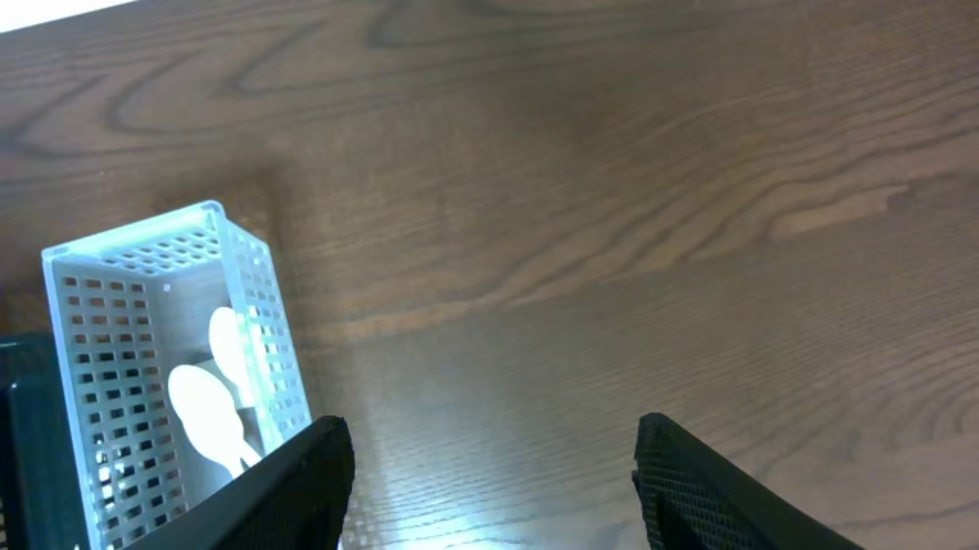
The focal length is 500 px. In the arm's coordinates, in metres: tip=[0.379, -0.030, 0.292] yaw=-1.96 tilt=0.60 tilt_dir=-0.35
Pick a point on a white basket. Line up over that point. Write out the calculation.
White basket: pixel (141, 280)
Spot straight below the gripper: (496, 380)
Gap right in the image ≈ -0.284 m
Gap up in the image ≈ 0.077 m
Image right, in the arm's axes = (cos(yaw), sin(yaw)) = (cos(-1.96), sin(-1.96)) = (-0.379, -0.925)
Image up, in the arm's axes = (-sin(yaw), cos(yaw)) = (0.925, -0.379)
Move = gap right × image right + gap up × image up = -0.284 × (-0.379, -0.925) + 0.077 × (0.925, -0.379) = (0.179, 0.234) m
Goal = tip + move = (0.379, -0.030) + (0.179, 0.234) = (0.558, 0.204) m
Distance to move = √(0.179² + 0.234²) = 0.295 m
Lined up before moving (within 0.02 m)? 0.295 ≥ 0.02, so no
